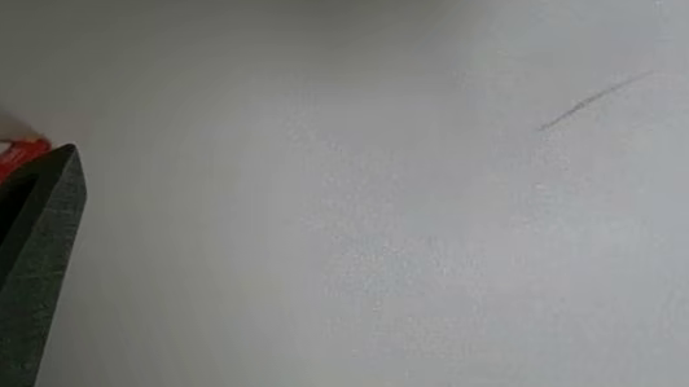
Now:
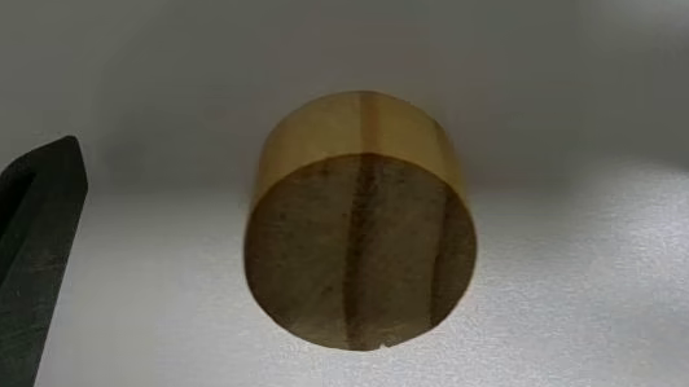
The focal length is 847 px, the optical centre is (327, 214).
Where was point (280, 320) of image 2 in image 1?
out of view
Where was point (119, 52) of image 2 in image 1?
out of view
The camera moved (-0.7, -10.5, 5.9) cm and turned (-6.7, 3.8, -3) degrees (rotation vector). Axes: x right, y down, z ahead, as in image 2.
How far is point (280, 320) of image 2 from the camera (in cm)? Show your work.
Same point in image 1: out of view, so can't triangulate
Depth by eye: about 11.6 cm
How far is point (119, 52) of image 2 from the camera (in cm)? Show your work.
Same point in image 1: out of view, so can't triangulate
Depth by eye: about 12.6 cm
